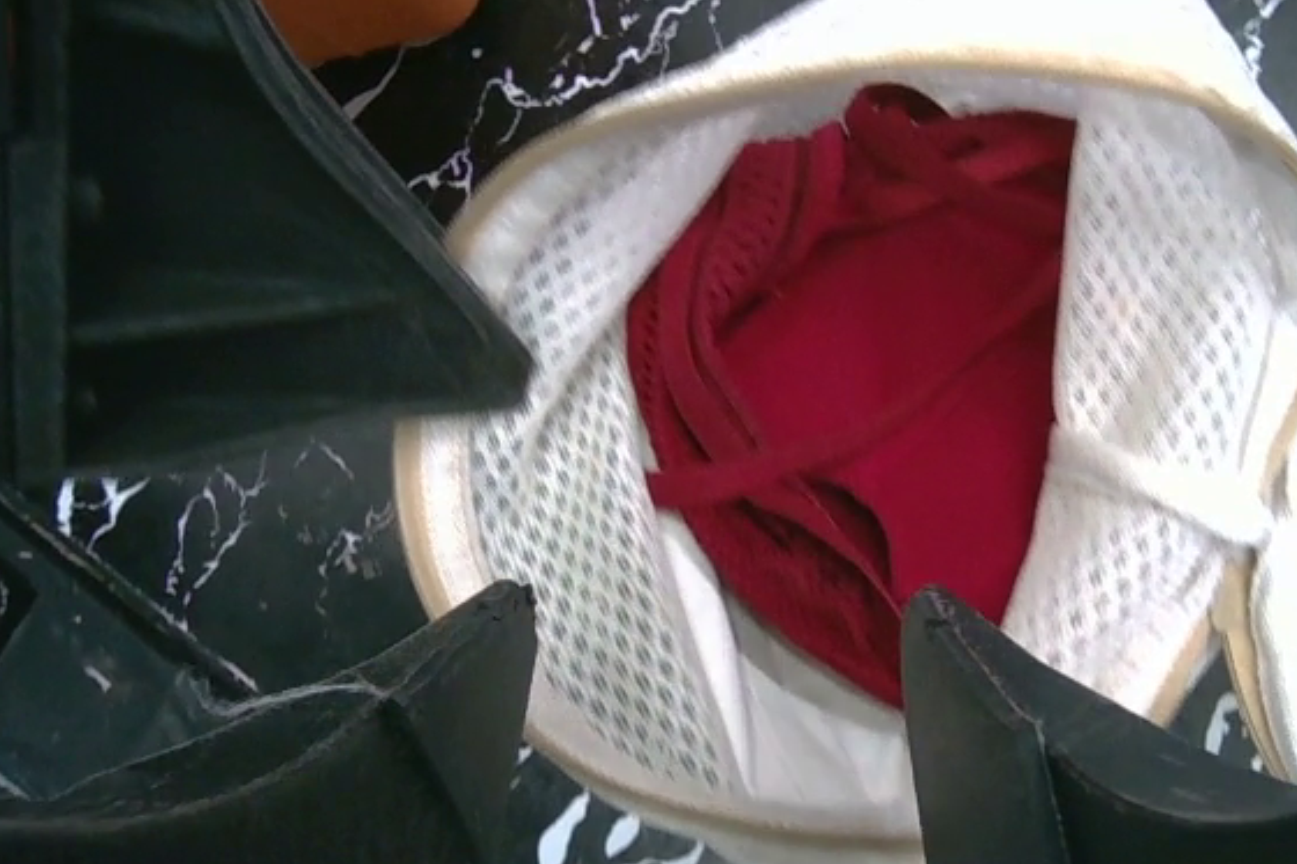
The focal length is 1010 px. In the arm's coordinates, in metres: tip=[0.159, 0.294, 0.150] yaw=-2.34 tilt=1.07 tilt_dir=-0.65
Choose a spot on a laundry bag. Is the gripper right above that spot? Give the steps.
Laundry bag: at (1052, 24)
Going straight down, the gripper lands at: (779, 623)
Error right in the picture ≈ 0.054 m
Error up in the picture ≈ 0.086 m
Picture right, in the arm's axes = (cos(yaw), sin(yaw)) = (cos(-2.34), sin(-2.34)) = (-0.696, -0.718)
Picture up, in the arm's axes = (-sin(yaw), cos(yaw)) = (0.718, -0.696)
Move = error right × picture right + error up × picture up = 0.054 × (-0.696, -0.718) + 0.086 × (0.718, -0.696) = (0.024, -0.099) m
Goal = tip + move = (0.159, 0.294) + (0.024, -0.099) = (0.183, 0.195) m
Length of the move = √(0.024² + (-0.099)²) = 0.102 m
Lined up (within 0.02 m)? 0.102 ≥ 0.02, so no
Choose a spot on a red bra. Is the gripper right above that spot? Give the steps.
Red bra: at (839, 316)
Going straight down, the gripper lands at: (779, 623)
Error right in the picture ≈ 0.013 m
Error up in the picture ≈ 0.066 m
Picture right, in the arm's axes = (cos(yaw), sin(yaw)) = (cos(-2.34), sin(-2.34)) = (-0.696, -0.718)
Picture up, in the arm's axes = (-sin(yaw), cos(yaw)) = (0.718, -0.696)
Move = error right × picture right + error up × picture up = 0.013 × (-0.696, -0.718) + 0.066 × (0.718, -0.696) = (0.038, -0.055) m
Goal = tip + move = (0.159, 0.294) + (0.038, -0.055) = (0.197, 0.239) m
Length of the move = √(0.038² + (-0.055)²) = 0.067 m
Lined up (within 0.02 m)? 0.067 ≥ 0.02, so no
